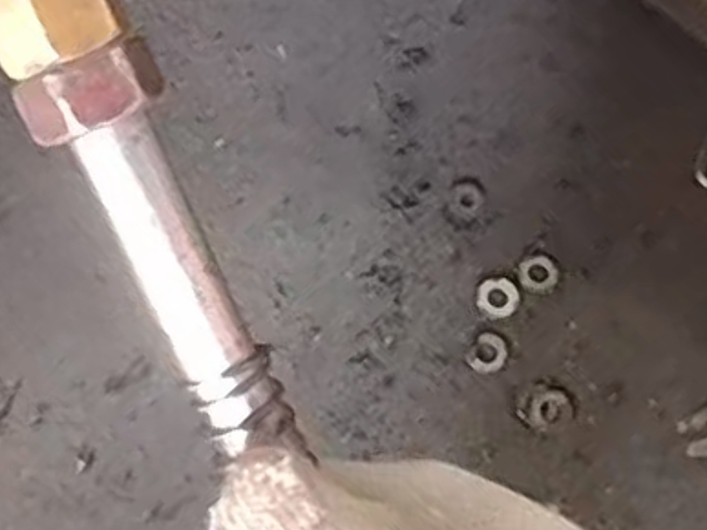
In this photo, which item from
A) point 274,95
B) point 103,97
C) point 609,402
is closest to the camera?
point 103,97

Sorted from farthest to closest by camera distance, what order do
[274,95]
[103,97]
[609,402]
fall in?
[274,95] > [609,402] > [103,97]

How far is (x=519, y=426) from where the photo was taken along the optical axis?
1.939 ft

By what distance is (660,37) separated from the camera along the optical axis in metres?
0.69

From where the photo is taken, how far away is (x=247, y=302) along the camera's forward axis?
2.009 ft

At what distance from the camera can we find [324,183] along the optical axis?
0.64 meters

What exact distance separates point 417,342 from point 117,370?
169mm

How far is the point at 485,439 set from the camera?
0.59 meters

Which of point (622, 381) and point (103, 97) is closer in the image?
point (103, 97)

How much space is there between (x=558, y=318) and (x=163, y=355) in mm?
225

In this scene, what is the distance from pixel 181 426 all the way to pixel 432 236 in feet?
0.60

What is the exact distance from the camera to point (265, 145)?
0.65 metres

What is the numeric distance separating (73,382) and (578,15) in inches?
15.16

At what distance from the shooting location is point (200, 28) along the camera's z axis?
67.6 cm

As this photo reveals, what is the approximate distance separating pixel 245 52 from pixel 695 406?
34.0cm

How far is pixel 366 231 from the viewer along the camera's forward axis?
0.63 m

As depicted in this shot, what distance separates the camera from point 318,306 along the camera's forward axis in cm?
61.1

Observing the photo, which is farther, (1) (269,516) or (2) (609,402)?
(2) (609,402)

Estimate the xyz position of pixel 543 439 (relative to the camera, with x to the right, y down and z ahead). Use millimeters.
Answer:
(104, 96, 589)

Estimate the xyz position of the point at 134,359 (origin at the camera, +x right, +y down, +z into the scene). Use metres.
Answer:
(-0.123, 0.053, 0.599)

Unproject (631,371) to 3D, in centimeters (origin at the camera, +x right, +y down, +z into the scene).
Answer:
(15.6, 6.1, 60.8)

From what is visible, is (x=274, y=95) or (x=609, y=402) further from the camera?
(x=274, y=95)

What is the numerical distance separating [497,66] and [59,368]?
0.32m
